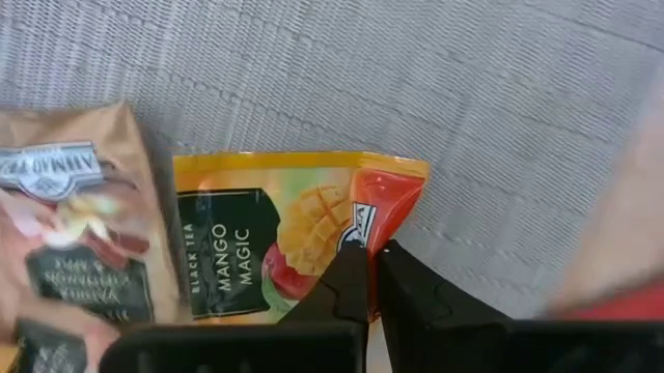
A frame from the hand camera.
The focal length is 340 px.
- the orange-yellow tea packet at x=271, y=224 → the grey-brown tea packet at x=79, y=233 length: 0.063 metres.
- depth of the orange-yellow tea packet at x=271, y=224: 0.105 metres.
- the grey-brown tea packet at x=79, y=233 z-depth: 0.107 metres.
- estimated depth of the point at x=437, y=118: 0.109 metres.
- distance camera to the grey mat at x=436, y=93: 0.108 metres.
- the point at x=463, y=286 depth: 0.119 metres.
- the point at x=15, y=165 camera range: 0.102 metres.
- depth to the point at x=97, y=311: 0.113 metres.
